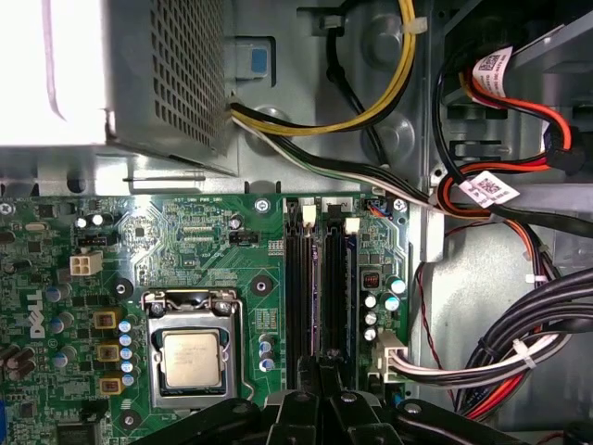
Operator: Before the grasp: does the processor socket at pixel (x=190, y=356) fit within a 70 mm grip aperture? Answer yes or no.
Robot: yes
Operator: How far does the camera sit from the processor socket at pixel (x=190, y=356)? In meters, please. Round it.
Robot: Maybe 0.20 m.
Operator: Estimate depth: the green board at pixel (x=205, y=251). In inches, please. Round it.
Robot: It's about 8 in away.
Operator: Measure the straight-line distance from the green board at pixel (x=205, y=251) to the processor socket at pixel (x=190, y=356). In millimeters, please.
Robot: That's roughly 57 mm.
